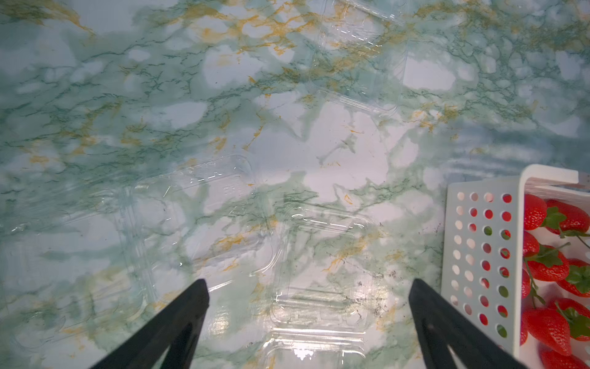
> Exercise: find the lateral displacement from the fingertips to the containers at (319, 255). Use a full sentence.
To line the gripper up with the containers at (319, 255), it needs to move 0.015 m right.
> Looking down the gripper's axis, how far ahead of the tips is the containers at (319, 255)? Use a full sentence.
The remaining forward travel before the fingers are even with the containers at (319, 255) is 0.096 m.
